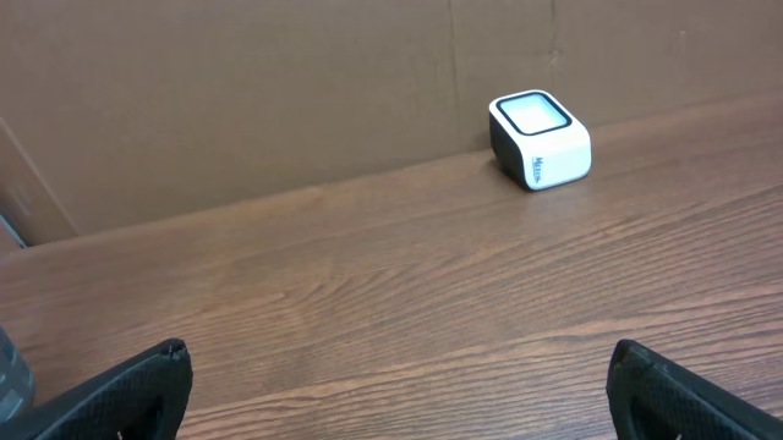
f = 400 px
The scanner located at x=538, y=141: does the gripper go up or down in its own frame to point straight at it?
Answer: down
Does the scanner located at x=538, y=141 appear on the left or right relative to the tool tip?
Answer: right
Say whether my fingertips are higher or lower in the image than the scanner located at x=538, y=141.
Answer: lower
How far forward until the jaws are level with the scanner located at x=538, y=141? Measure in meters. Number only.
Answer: 0.386
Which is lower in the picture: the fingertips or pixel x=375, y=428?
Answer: pixel x=375, y=428
